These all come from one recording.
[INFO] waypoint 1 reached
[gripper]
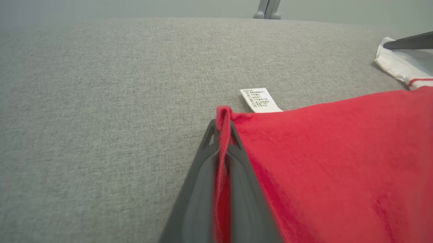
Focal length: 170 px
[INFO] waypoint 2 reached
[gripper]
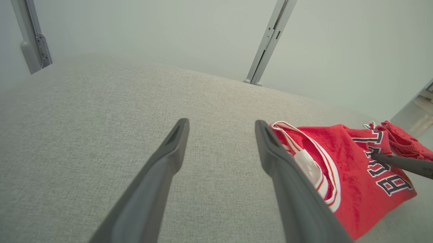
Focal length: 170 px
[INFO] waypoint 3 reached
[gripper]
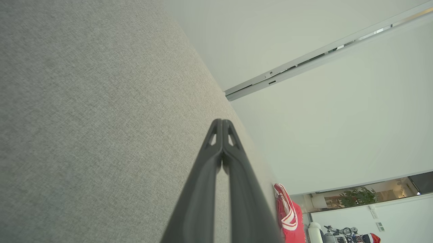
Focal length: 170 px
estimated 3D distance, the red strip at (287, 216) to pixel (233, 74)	62.0 cm
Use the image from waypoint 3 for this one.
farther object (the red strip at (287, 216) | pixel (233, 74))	Pixel (233, 74)
